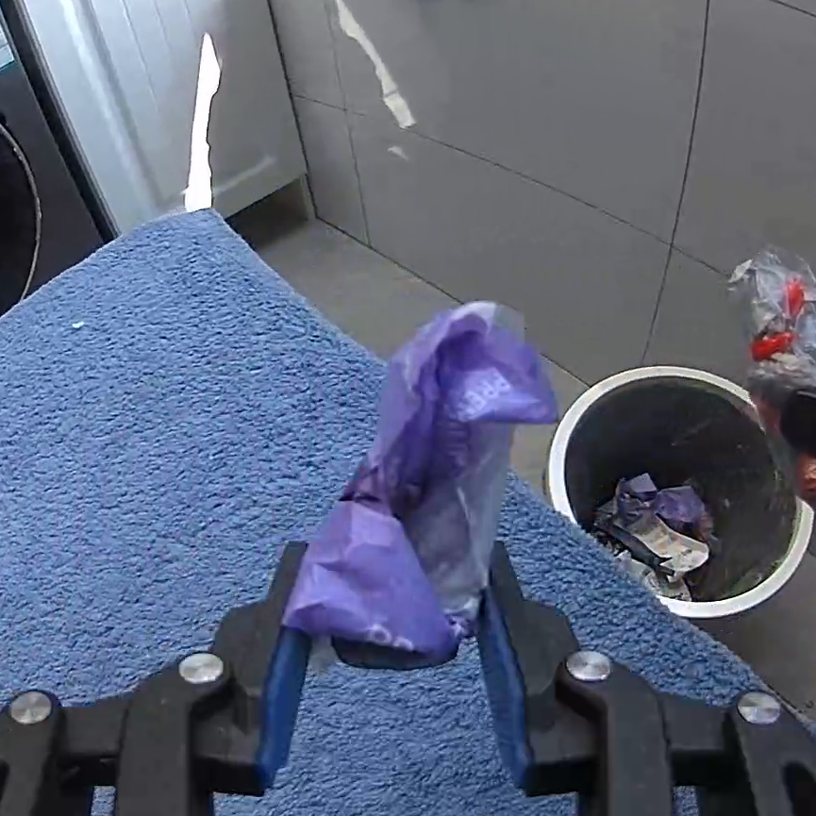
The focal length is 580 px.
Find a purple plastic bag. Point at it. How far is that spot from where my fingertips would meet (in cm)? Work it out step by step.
Where the fingertips would meet: at (395, 557), depth: about 13.1 cm
Purple plastic bag: at (395, 564), depth: about 9.6 cm
Forward = object depth - fingertip depth = 9.6 - 13.1 = -3.5 cm
Right of the fingertips: about 0.0 cm
Down from the fingertips: about -0.8 cm
Straight-line distance = sqrt(forward^2 + right^2 + down^2) = sqrt((-3.5)^2 + 0.0^2 + (-0.8)^2) = 3.6 cm
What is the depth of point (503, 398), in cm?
9.6
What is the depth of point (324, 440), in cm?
26.0
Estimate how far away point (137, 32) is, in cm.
71.6
